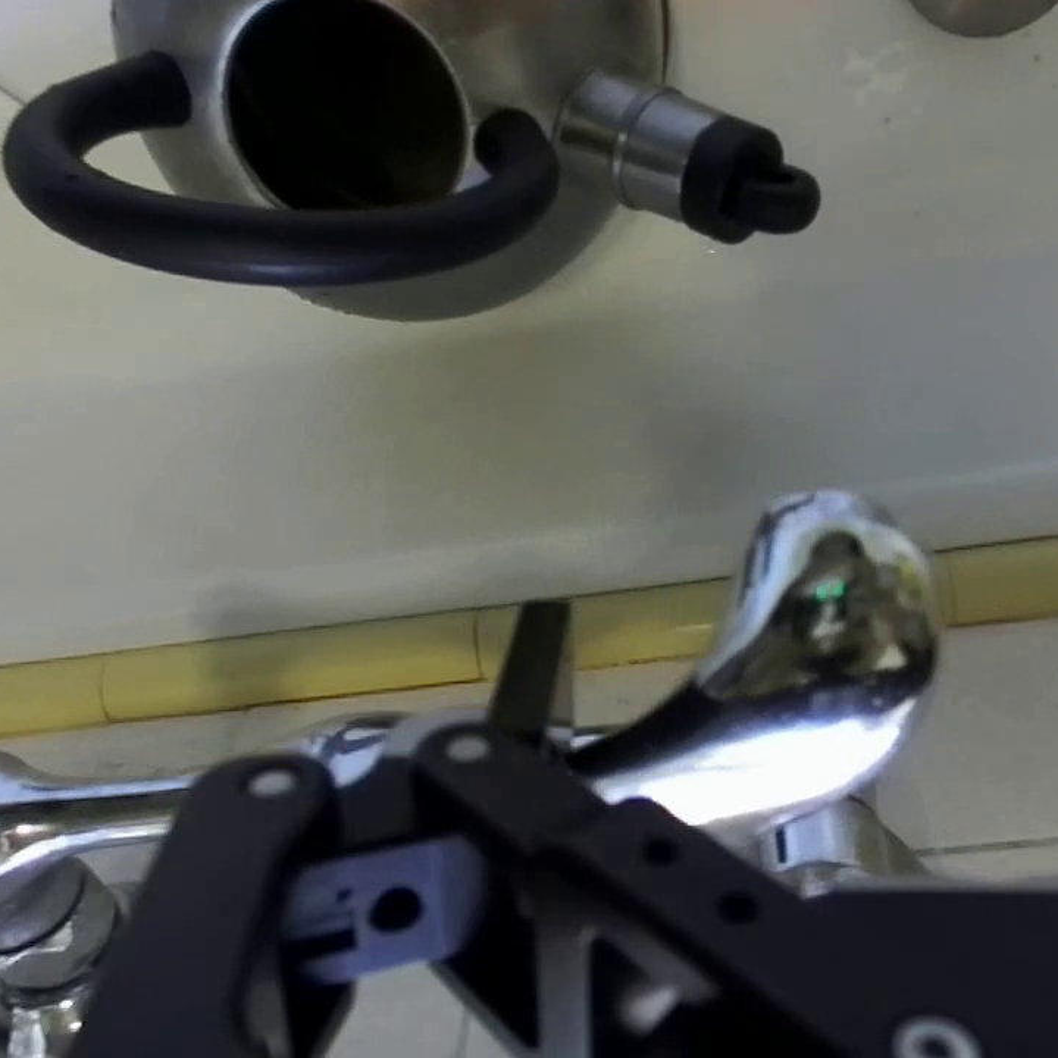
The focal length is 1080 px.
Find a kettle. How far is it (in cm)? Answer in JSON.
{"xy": [407, 144], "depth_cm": 34.7}
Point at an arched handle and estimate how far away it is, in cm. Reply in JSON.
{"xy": [212, 240], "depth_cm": 24.5}
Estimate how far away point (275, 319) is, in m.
0.49
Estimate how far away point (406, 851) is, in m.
0.11
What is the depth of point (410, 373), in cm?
48.8
